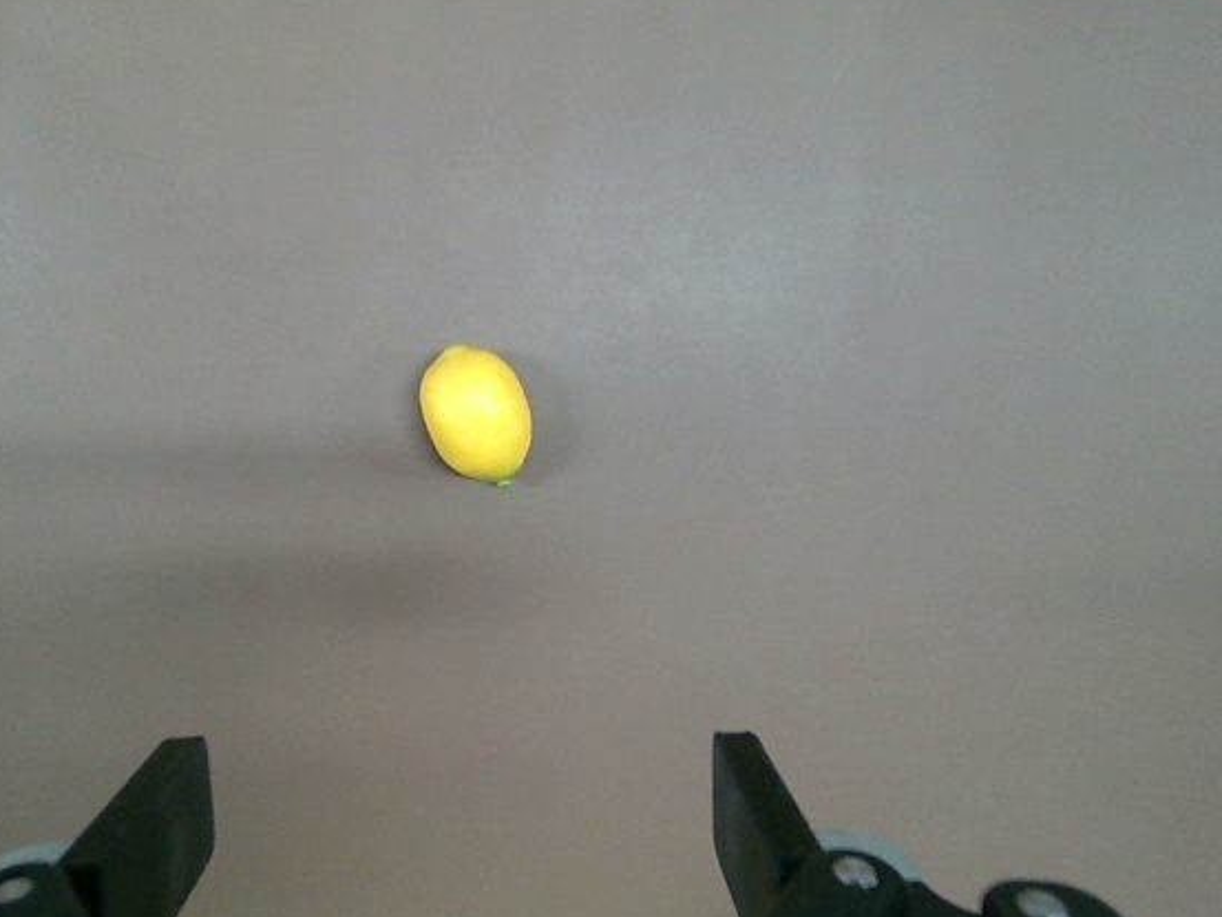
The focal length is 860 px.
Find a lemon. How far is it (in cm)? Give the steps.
Location: (478, 418)
Opposite edges: (476, 348), (476, 478)
Size in pixels = 478 - 348 = 130 px
Real size: about 7.8 cm
Distance = focal length * real size / size in pixels = 860 * 7.8 / 130 = 51.6 cm
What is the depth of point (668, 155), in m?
0.526
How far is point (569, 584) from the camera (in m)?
0.556
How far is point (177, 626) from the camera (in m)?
0.560
